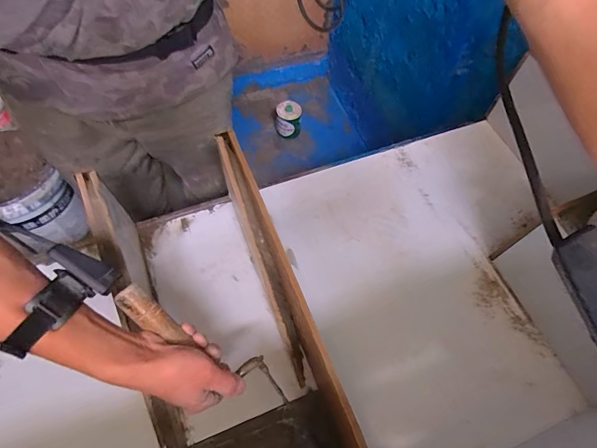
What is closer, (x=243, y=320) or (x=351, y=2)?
(x=243, y=320)

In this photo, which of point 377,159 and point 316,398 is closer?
point 316,398

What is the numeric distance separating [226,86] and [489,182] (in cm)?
57.2

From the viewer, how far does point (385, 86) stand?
4.236ft

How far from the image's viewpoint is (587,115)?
0.143m

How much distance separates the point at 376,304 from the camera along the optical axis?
666 mm

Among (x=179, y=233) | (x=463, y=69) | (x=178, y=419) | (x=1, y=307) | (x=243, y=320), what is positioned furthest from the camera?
(x=463, y=69)

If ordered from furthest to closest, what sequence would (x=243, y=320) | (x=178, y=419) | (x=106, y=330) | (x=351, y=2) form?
(x=351, y=2)
(x=243, y=320)
(x=178, y=419)
(x=106, y=330)

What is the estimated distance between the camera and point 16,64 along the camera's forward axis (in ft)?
1.553

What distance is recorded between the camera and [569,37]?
137 mm

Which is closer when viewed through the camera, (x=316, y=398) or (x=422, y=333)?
(x=316, y=398)

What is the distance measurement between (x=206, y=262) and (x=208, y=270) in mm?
14

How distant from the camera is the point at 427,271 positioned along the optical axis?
0.668m

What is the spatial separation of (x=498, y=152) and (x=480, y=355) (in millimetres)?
460

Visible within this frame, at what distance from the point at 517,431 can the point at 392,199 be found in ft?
1.384

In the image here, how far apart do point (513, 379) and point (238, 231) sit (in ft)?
1.682

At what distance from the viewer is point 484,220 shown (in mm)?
727

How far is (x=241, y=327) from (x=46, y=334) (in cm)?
30.9

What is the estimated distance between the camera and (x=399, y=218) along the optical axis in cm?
71.4

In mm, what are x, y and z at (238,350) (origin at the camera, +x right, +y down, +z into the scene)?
(-95, 201, 583)

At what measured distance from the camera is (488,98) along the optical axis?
2.787 feet

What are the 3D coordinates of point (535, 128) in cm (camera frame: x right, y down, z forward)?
(52.2, -21.1, 81.2)

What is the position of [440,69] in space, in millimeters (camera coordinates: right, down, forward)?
(386, -421, 1001)
